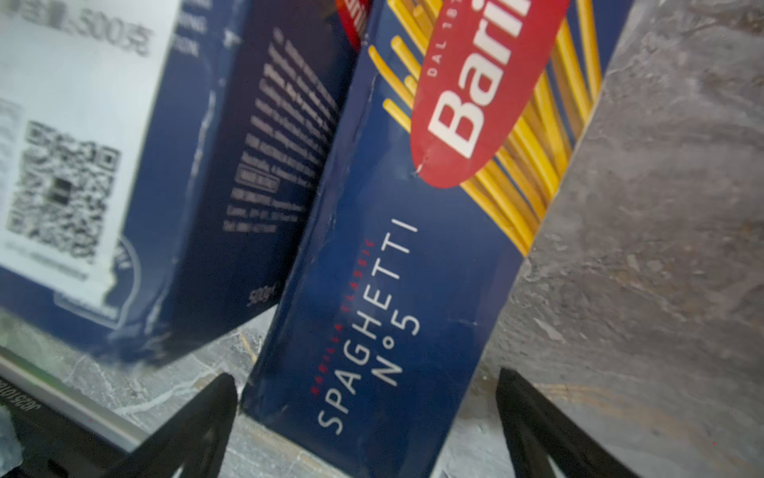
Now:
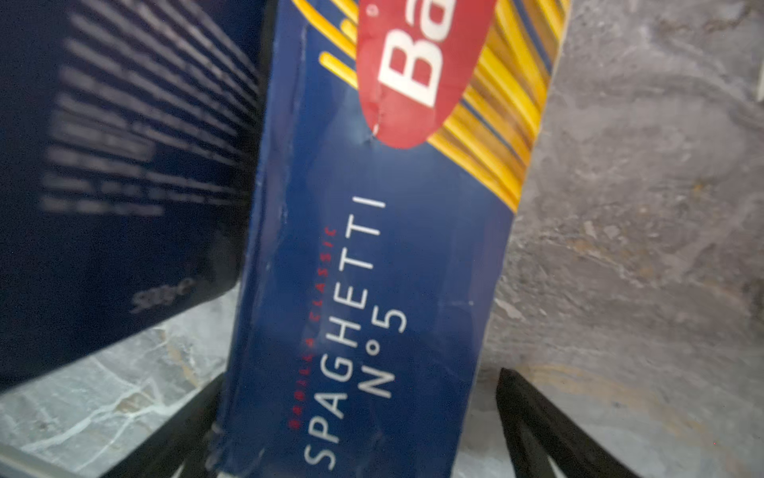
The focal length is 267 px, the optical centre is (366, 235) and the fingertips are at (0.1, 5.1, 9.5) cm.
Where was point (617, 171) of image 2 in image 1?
[662, 210]
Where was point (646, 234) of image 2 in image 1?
[691, 270]
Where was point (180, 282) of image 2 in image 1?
[274, 284]
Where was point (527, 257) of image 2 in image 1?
[570, 284]
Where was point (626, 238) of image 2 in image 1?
[670, 273]
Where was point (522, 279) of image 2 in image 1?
[564, 304]
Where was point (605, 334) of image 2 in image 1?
[646, 363]
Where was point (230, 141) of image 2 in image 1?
[317, 171]
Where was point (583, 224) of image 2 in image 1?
[626, 257]
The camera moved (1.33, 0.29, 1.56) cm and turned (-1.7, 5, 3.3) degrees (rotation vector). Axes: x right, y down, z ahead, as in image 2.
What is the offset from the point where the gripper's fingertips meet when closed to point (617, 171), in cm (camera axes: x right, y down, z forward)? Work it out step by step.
Match in image 1: (662, 210)
Lens distortion: small, but non-square pixels can throw off triangulation
Estimated depth ≈ 9.2 cm
Right of the camera ≈ 8.6 cm
Down from the camera ≈ -2.0 cm
From the fingertips = (right, down, depth) − fingertips = (8.6, -2.0, 9.2) − (0.1, 5.1, 9.5) = (8.5, -7.1, -0.3) cm
If I closed now, would that point be between the fingertips? no
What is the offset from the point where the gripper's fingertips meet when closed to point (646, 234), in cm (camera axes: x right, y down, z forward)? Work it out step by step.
Match in image 1: (691, 270)
Lens distortion: small
With the camera's turn undone = (691, 270) rotated by (1.7, -5, -3.3) degrees = (639, 243)
Parallax in y = 243 − 234 = 9 px, too small to triangulate
Estimated depth ≈ 9.2 cm
Right of the camera = (x − centre x) × depth ÷ focal length = (646 − 366) × 9.2 ÷ 267 = 9.6 cm
Down from the camera = (y − centre y) × depth ÷ focal length = (234 − 235) × 9.2 ÷ 267 = 0.0 cm
From the fingertips = (right, down, depth) − fingertips = (9.6, 0.0, 9.2) − (0.1, 5.1, 9.5) = (9.5, -5.1, -0.3) cm
If I closed now, would that point be between the fingertips? no
